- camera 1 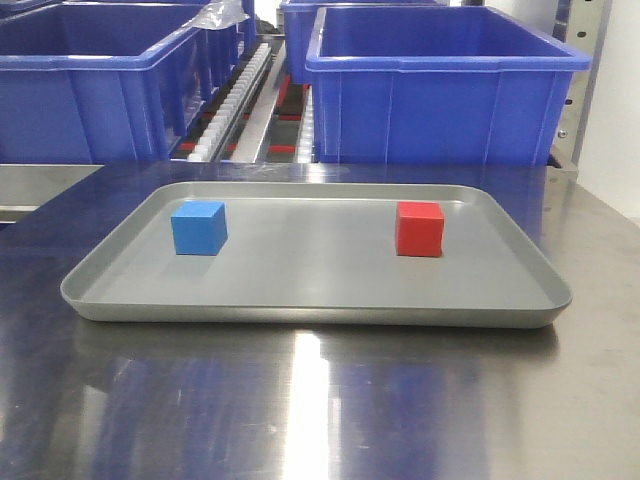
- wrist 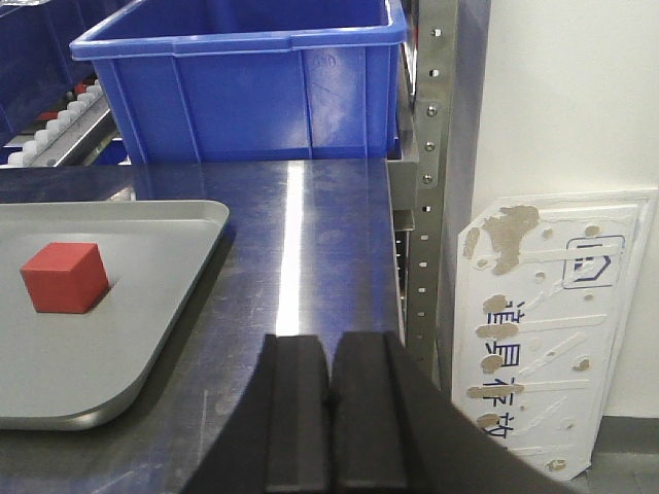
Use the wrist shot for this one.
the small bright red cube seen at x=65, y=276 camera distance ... 0.33 meters
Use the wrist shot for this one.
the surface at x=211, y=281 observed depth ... 0.38 meters
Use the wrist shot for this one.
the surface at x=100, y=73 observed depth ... 0.55 meters
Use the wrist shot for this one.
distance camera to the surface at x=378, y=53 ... 0.52 meters
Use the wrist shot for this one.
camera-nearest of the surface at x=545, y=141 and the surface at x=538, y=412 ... The surface at x=545, y=141
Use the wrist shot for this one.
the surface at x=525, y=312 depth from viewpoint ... 0.92 meters
